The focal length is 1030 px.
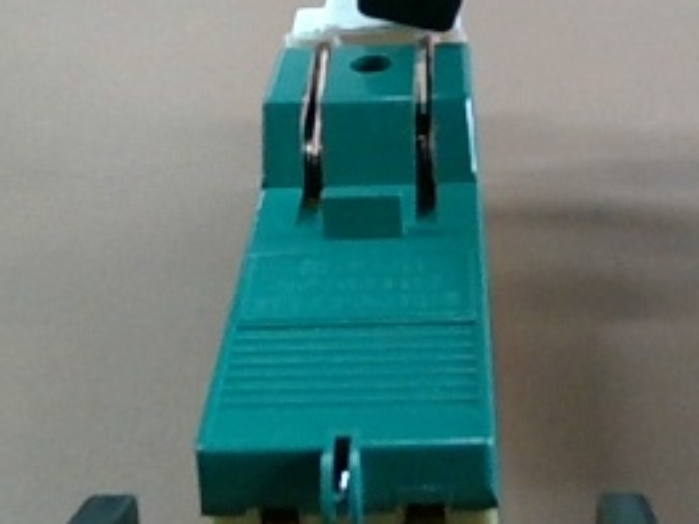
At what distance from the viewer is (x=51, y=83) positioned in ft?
1.056

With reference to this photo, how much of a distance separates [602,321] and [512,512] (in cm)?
5.4

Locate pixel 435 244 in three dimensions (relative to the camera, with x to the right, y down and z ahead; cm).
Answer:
(1.6, -0.3, 18.3)

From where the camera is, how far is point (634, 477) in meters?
0.174

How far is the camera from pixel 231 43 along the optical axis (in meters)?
0.340

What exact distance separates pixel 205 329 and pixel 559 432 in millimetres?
77

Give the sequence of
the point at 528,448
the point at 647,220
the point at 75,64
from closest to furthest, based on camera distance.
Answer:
the point at 528,448, the point at 647,220, the point at 75,64

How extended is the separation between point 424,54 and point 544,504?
0.095 meters

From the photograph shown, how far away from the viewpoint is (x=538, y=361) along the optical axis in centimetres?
20.1

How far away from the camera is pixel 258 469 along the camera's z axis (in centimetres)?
14.9

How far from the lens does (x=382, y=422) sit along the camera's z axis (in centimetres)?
14.9

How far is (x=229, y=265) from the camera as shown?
0.235 meters

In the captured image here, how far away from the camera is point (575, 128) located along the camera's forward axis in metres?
0.277

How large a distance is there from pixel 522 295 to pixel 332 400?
0.077 m

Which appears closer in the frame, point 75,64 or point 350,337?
point 350,337

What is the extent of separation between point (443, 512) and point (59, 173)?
0.161 meters

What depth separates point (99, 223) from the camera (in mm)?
254

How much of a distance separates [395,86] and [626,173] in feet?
0.281

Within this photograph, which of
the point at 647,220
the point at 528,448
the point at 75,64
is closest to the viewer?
the point at 528,448

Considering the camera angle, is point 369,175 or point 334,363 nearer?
point 334,363

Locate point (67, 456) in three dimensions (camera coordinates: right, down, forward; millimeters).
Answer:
(-49, 34, 190)

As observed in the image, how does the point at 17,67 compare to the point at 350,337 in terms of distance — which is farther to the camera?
the point at 17,67

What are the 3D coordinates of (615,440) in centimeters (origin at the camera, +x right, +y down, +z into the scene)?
(4.8, 3.2, 18.1)
